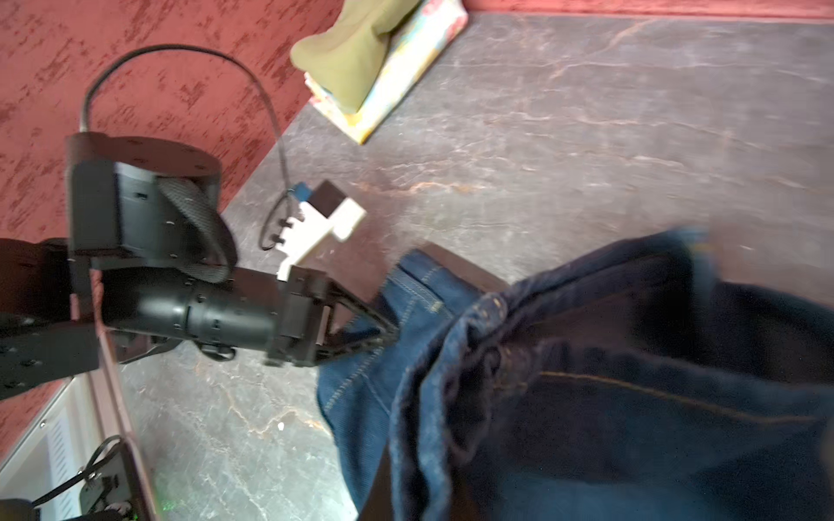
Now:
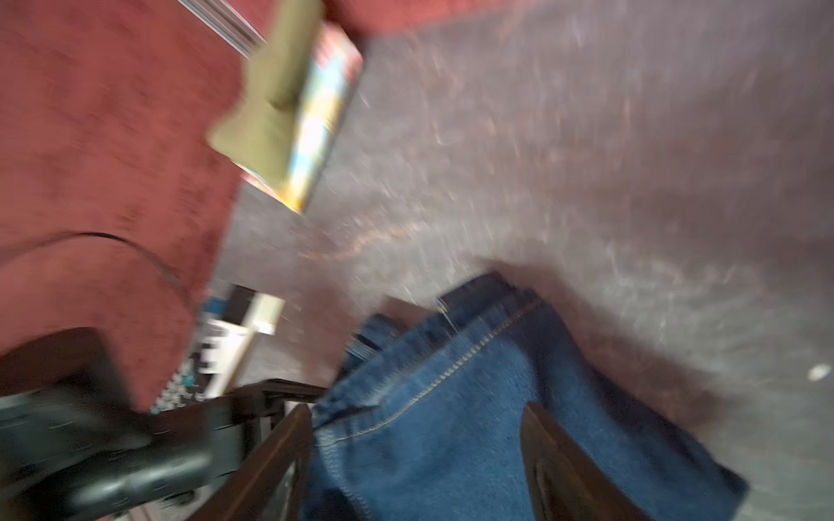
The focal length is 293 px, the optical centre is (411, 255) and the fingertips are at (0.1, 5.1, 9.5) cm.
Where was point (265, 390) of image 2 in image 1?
[332, 282]
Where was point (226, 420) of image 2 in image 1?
[300, 289]
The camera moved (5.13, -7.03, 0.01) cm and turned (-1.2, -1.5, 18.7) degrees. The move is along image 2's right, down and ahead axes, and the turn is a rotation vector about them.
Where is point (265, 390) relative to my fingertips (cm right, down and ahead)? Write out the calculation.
Same point in image 1: (332, 282)
Lens distortion: small, but non-square pixels can throw off triangulation
Estimated depth ≈ 23.2 cm
Right of the camera ≈ -11.5 cm
Down from the camera ≈ 10.0 cm
Offset = (right, down, depth) - fingertips = (-11.5, 10.0, 23.2) - (0.1, 5.1, 9.5) = (-11.6, 4.9, 13.7) cm
If I closed now, would that point be between the fingertips? no
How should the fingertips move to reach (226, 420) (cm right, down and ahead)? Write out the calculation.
Same point in image 1: (300, 289)
Lens distortion: small, but non-square pixels can throw off triangulation
Estimated depth ≈ 20.7 cm
Right of the camera ≈ -13.0 cm
Down from the camera ≈ 10.9 cm
Offset = (right, down, depth) - fingertips = (-13.0, 10.9, 20.7) - (0.1, 5.1, 9.5) = (-13.1, 5.8, 11.2) cm
If I closed now, would that point be between the fingertips? no
